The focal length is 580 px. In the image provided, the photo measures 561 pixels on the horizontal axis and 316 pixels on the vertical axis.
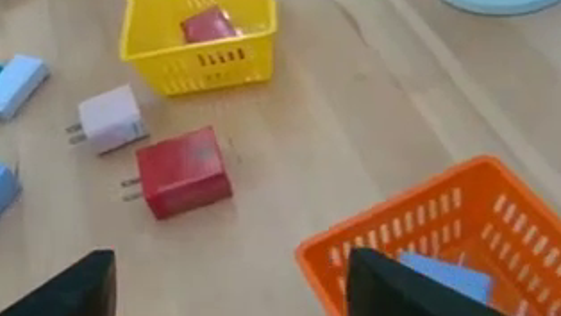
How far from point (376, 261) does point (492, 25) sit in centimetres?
38.5

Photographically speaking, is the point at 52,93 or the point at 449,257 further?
the point at 52,93

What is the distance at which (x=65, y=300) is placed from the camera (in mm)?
77

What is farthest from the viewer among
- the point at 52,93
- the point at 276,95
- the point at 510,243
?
the point at 52,93

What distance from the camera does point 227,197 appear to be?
383 millimetres

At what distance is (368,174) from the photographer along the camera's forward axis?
15.00 inches

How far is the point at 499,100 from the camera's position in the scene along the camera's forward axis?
40.3 cm

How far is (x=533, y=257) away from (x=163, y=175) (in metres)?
0.211

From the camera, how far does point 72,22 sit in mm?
533

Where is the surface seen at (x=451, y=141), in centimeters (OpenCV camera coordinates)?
(10.5, -1.0, 38.8)

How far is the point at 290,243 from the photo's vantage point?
1.171 feet

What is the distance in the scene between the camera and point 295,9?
0.491 metres

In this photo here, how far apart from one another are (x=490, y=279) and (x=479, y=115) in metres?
0.134

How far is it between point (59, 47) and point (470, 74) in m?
0.344

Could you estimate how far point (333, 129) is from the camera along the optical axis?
408mm

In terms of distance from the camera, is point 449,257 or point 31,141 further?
point 31,141

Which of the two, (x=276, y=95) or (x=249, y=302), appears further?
(x=276, y=95)

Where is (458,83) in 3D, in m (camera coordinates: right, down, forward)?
(0.117, -0.050, 0.416)

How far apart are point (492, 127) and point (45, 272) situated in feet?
0.993

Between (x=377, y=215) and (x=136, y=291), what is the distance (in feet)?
0.511

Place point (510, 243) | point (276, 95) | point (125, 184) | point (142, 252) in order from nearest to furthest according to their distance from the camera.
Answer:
point (510, 243), point (142, 252), point (125, 184), point (276, 95)

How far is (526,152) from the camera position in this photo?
0.375 meters

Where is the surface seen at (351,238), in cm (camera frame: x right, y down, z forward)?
(3.4, 4.0, 29.9)
